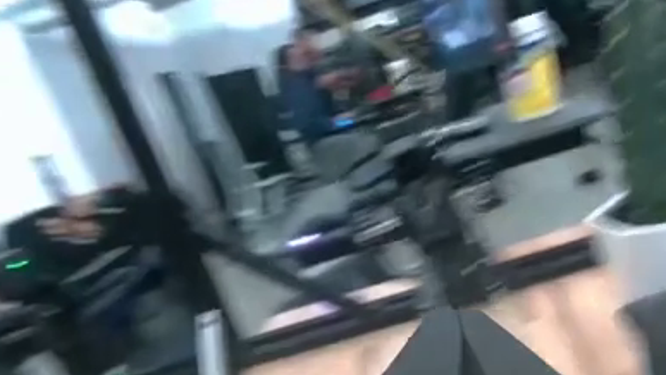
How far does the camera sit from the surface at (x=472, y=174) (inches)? 26.4in
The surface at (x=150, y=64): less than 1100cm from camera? yep
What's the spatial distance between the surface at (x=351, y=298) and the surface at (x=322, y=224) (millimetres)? 412mm
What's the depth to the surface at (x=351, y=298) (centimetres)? 84.9cm
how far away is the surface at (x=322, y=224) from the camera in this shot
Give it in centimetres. 124.8cm
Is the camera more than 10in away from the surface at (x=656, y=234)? yep
